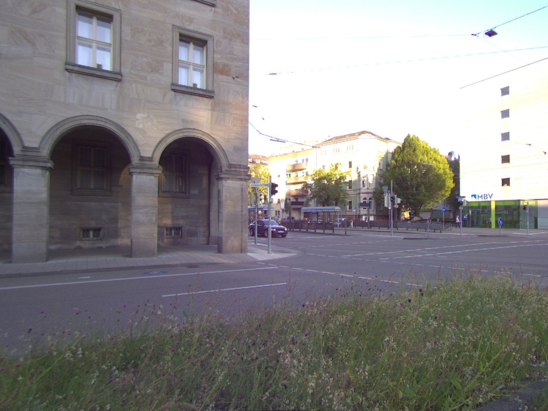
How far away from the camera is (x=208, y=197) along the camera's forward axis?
58.7 feet

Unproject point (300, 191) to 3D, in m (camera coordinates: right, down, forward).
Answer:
(5.69, -2.85, 73.06)

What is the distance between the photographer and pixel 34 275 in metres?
9.77

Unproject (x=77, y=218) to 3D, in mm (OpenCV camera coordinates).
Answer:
(-8677, 538, 15176)

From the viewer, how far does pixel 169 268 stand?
1117 cm

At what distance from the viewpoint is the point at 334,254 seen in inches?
576

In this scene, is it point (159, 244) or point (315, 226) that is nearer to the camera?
point (159, 244)

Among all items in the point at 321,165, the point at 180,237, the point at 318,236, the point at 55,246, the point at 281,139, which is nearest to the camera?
the point at 55,246

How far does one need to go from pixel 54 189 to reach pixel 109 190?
6.86 feet

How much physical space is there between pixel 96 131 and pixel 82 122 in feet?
11.7

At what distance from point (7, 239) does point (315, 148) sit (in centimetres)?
6225

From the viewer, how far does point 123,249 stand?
14.4 metres

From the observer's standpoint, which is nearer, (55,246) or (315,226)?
(55,246)

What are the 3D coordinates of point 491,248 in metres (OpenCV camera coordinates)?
(10.59, 1.99, 16.09)

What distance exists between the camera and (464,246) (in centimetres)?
1729

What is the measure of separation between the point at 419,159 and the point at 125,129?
51.9 metres

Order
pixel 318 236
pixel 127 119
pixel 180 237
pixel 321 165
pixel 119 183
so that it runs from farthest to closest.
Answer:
pixel 321 165 → pixel 318 236 → pixel 180 237 → pixel 119 183 → pixel 127 119

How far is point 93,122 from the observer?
40.9 feet

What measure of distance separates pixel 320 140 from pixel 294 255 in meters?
59.0

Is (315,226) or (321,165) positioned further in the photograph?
(321,165)

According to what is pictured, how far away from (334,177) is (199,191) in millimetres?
48637

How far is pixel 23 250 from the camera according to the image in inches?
450

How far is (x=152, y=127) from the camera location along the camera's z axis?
13.5m
